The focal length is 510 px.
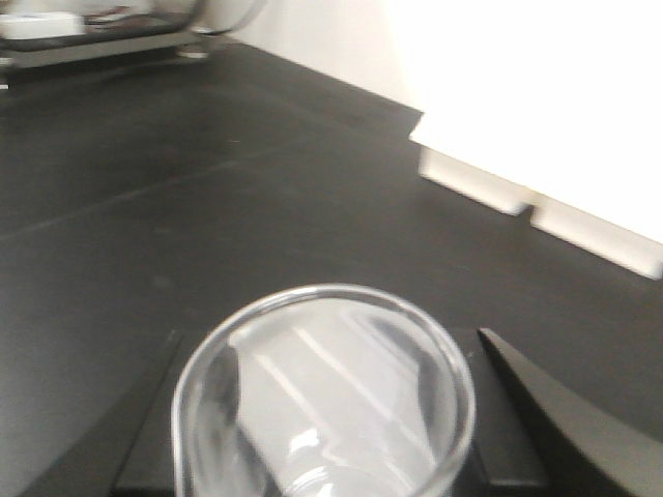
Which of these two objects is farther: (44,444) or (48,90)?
(48,90)

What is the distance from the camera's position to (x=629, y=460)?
6.9cm

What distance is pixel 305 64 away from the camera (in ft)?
3.430

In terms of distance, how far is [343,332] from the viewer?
10.8 centimetres

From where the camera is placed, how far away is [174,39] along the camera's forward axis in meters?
0.954

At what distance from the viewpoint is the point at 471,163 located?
1.948ft

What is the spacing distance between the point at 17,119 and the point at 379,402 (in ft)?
2.507

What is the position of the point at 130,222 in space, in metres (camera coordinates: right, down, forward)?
(-0.207, -0.011, 0.530)

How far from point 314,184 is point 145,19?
1.850ft

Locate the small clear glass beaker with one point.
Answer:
(322, 403)

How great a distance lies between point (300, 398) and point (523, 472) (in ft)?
0.147

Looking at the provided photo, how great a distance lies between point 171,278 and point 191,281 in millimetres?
18

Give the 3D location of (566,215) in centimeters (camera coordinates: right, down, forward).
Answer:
(25.2, -1.9, 55.5)

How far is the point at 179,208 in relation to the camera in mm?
559

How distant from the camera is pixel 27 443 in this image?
32.2 cm

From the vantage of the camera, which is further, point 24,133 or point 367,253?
point 24,133

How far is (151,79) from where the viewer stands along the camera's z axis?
2.946 ft

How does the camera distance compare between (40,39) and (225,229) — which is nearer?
(225,229)
